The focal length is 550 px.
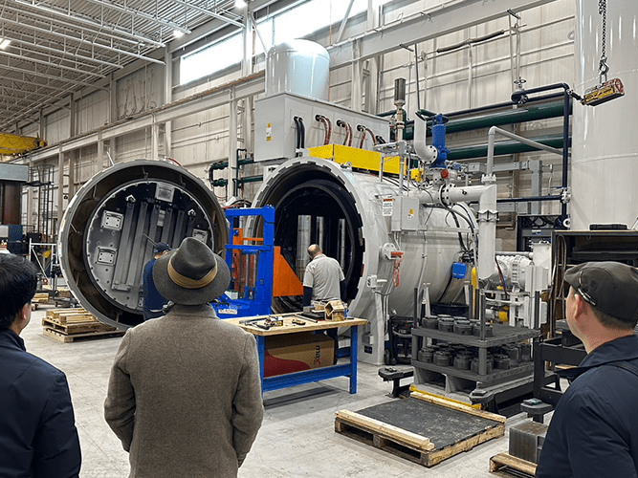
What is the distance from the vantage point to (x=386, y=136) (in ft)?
29.2

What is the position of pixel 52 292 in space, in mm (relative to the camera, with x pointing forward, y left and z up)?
(9969, 4940, -983)

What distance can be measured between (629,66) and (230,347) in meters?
5.38

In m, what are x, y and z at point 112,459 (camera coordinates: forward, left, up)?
(3.40, 1.30, -1.39)

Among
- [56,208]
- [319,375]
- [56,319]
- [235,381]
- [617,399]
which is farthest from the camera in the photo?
[56,208]

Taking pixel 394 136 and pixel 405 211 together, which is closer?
pixel 405 211

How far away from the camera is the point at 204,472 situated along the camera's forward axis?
1678mm

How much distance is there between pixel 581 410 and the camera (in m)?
1.27

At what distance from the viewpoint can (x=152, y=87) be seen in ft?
53.4

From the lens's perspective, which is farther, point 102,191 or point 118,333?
point 118,333

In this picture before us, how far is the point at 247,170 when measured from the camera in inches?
508

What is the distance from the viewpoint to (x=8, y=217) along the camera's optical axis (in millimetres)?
15492

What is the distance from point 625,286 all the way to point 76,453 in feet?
4.69

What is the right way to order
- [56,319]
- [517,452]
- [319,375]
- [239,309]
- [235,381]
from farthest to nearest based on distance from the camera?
[56,319] → [239,309] → [319,375] → [517,452] → [235,381]

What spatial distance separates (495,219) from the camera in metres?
5.55

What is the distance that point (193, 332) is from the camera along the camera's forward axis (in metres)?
1.69

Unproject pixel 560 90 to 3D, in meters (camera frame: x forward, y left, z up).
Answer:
(8.39, -3.62, 2.24)

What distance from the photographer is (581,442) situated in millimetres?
1259

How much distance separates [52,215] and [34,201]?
305cm

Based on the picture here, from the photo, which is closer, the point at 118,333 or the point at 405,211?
the point at 405,211

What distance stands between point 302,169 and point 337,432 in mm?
3907

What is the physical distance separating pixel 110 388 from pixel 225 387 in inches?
15.5

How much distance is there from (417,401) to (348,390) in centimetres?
86
